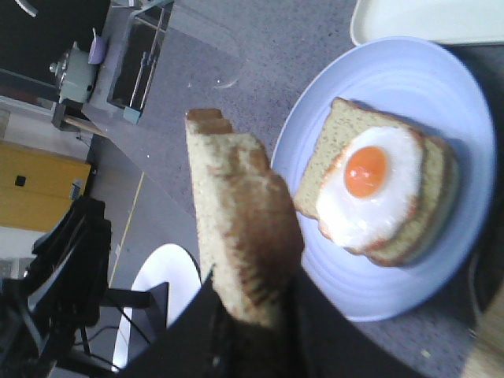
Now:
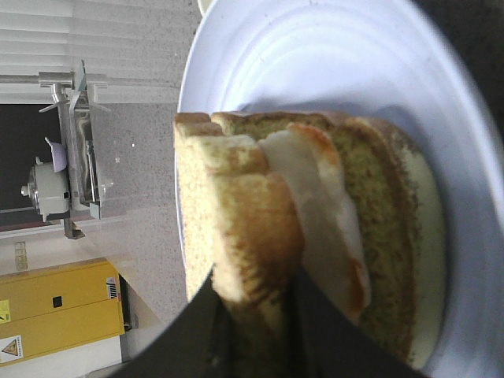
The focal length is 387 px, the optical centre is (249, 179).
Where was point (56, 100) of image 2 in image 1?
[131, 4]
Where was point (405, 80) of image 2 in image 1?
[469, 131]
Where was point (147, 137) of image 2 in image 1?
[240, 82]
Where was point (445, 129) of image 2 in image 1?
[478, 161]
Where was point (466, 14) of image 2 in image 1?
out of view
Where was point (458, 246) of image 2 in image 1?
[459, 213]
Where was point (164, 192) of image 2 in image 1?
[241, 128]
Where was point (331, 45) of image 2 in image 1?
[436, 94]
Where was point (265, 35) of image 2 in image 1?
[395, 68]
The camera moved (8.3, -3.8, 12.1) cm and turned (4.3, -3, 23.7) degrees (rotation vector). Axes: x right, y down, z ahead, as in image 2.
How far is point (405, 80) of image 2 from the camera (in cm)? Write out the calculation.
Match in image 1: (469, 131)
Lens distortion: small
Without the rotation = (469, 131) rotated by (-4.3, 3, -23.7) degrees = (460, 69)
Parallax in x = 460 − 405 = 55 px
Pixels from centre = 460 − 249 = 211 px
Depth = (focal length × move right − pixels from centre × move ahead) ÷ parallax = (387 × 8.3 − 211 × 12.1) ÷ 55 = (3212.1 − 2553.1) ÷ 55 = 659 ÷ 55 = 12.0 cm
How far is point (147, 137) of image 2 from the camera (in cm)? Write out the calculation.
Match in image 1: (240, 82)
Lens distortion: small
Without the rotation = (240, 82) rotated by (-4.3, 3, -23.7) degrees = (228, 119)
Parallax in x = 228 − 147 = 81 px
Pixels from centre = 228 − 249 = -21 px
Depth = (focal length × move right − pixels from centre × move ahead) ÷ parallax = (387 × 8.3 − (-21) × 12.1) ÷ 81 = (3212.1 − (-254.1)) ÷ 81 = 3466.2 ÷ 81 = 42.8 cm
